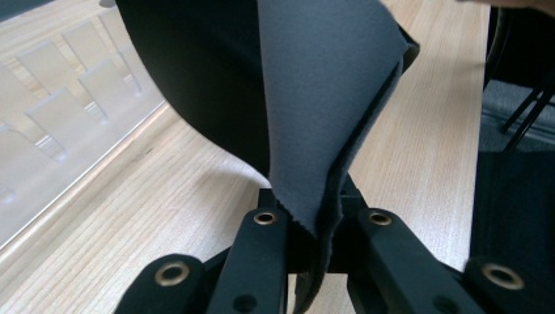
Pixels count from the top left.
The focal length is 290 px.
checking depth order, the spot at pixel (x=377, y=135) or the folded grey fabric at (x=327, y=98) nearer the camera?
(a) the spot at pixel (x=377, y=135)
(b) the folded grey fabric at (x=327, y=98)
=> (b) the folded grey fabric at (x=327, y=98)
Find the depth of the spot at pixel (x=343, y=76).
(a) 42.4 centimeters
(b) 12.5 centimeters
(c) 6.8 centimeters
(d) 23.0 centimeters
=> (c) 6.8 centimeters
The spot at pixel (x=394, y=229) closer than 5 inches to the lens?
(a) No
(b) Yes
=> (b) Yes
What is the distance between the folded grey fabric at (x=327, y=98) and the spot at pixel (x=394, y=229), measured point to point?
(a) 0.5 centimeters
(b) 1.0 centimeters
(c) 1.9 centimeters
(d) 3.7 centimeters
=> (d) 3.7 centimeters
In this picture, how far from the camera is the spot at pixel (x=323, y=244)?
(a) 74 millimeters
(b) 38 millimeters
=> (a) 74 millimeters
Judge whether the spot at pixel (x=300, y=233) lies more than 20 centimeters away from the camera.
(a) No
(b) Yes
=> (a) No
